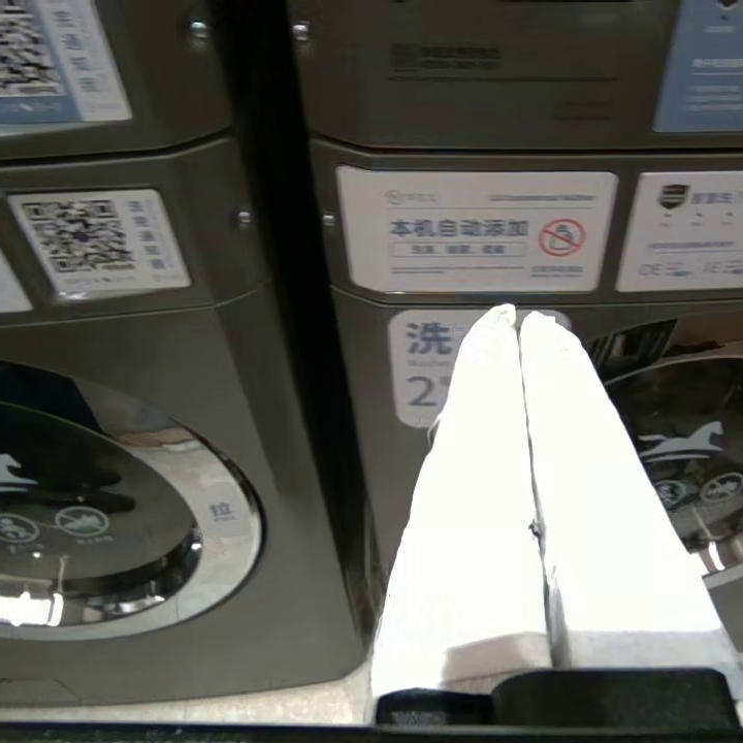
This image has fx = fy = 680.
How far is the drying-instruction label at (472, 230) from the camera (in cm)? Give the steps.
Real size: about 19.2 cm
Opposite edges: (343, 228), (605, 234)
Size in pixels = sqrt((605 - 343)^2 + (234 - 228)^2) = 262 px
Distance from the camera = focal length * real size / size in pixels = 680 * 19.2 / 262 = 49.8 cm
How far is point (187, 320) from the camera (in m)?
0.547
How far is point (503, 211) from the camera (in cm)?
48.0
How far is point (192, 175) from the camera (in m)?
0.462
